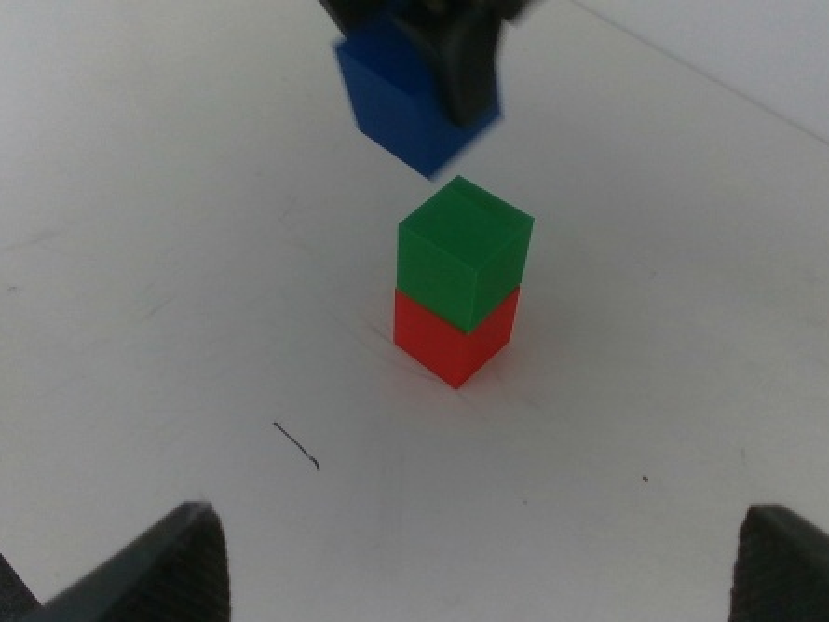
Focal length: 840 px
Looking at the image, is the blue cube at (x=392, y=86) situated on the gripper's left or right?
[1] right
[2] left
2
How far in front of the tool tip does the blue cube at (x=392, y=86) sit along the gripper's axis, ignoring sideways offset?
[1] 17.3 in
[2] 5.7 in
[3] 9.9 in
3
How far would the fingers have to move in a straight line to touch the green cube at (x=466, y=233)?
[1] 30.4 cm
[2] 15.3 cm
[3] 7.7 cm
1
